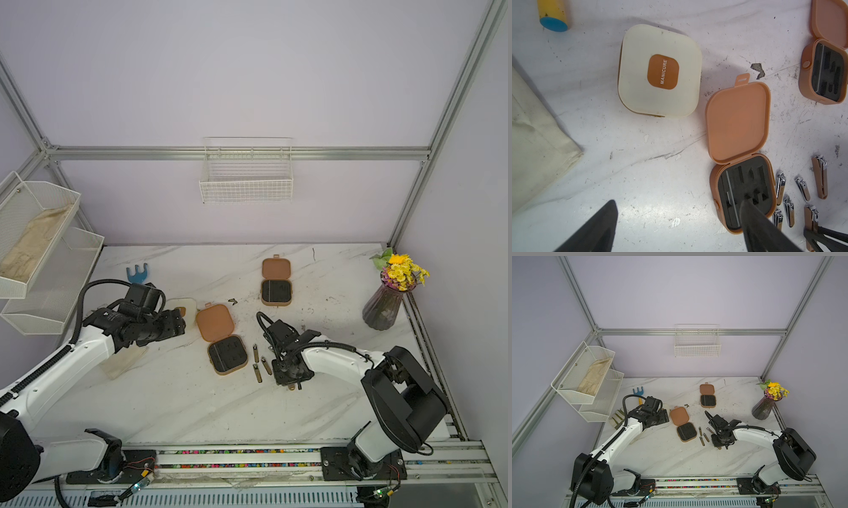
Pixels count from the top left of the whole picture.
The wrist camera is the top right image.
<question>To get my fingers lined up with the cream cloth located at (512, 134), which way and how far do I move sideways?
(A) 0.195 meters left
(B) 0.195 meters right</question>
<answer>(A)</answer>
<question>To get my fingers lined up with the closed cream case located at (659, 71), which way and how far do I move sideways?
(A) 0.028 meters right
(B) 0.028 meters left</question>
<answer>(B)</answer>
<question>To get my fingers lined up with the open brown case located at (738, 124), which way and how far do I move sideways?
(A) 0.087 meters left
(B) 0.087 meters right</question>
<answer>(B)</answer>
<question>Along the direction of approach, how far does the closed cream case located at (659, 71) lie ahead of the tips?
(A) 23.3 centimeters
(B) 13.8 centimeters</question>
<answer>(B)</answer>
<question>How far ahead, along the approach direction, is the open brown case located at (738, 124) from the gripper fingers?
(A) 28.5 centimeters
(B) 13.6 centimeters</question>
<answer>(B)</answer>
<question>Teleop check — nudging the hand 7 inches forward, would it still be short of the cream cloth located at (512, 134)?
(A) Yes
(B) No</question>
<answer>(B)</answer>
